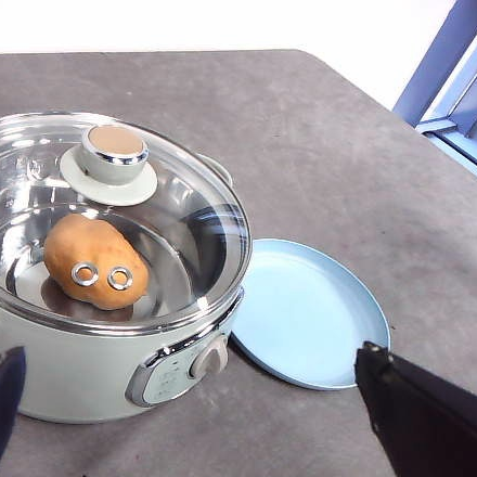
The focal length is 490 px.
### Moving sideways at a steady speed, the steamer would exit the picture quickest by heading which way, left or right?
A. right B. left
B

### If the robot turned its wrist camera as little as possible so that the potato ended up dead centre, would it turn right or left?
A. right B. left
B

### If I tell the robot to shift its gripper leftward in the camera frame, will that help it reach the steamer?
A. no B. yes
B

